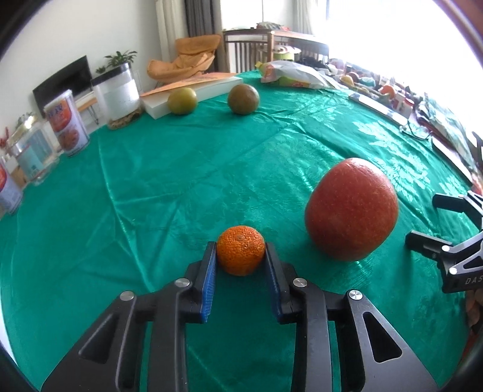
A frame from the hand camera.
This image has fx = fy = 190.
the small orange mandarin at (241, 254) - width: 2.9 centimetres
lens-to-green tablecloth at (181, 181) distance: 17.7 centimetres
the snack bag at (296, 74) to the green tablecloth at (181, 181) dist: 35.7 centimetres
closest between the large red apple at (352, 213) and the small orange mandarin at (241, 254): the large red apple
